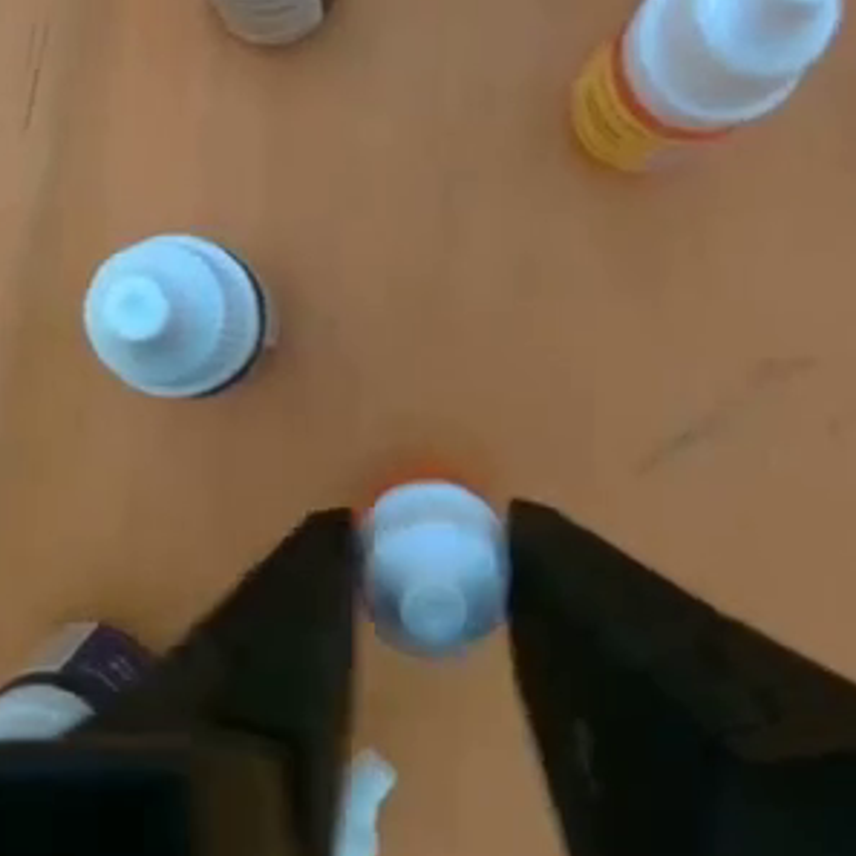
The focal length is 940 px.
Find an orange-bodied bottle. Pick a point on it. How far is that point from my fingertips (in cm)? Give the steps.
Where the fingertips would meet: at (423, 531), depth ≈ 11.0 cm
Orange-bodied bottle: at (433, 557), depth ≈ 9.2 cm
Forward = object depth − fingertip depth = 9.2 − 11.0 = -1.8 cm
Right of the fingertips ≈ 0.0 cm
Down from the fingertips ≈ 0.0 cm
Straight-line distance = √(forward² + right² + down²) = √((-1.8)² + 0.0² + 0.0²) = 1.8 cm
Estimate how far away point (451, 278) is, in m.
0.132
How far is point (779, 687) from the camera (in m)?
0.063
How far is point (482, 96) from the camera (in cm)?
13.0
